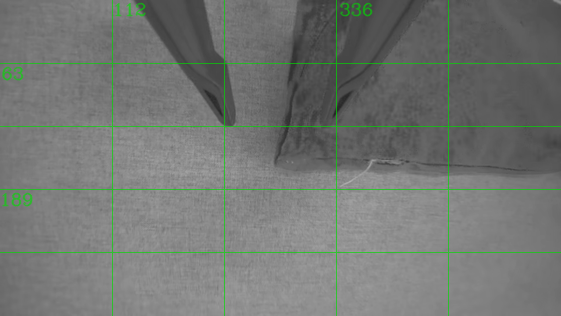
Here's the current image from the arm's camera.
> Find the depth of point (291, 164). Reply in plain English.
I'd estimate 13 cm.
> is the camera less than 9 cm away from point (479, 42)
Nope
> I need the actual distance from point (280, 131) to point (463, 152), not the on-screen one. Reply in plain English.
They're about 13 cm apart.
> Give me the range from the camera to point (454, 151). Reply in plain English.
Approximately 14 cm.
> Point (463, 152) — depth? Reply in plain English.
Somewhere near 14 cm.
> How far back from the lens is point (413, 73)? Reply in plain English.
13 cm, roughly.
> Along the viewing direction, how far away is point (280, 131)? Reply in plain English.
The camera is 13 cm from point (280, 131).
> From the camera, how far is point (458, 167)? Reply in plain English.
I'd estimate 14 cm.
